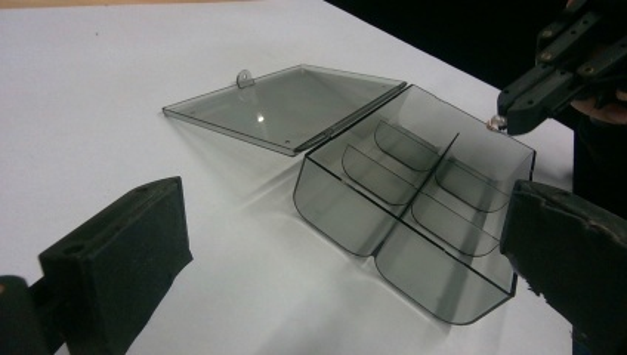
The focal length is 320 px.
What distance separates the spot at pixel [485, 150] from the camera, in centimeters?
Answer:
29.5
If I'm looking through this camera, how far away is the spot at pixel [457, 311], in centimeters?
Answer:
16.5
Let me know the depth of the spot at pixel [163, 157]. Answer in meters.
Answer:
0.210
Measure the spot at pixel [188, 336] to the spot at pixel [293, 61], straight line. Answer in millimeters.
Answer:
318
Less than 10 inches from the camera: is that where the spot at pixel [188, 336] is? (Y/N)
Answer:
Y.
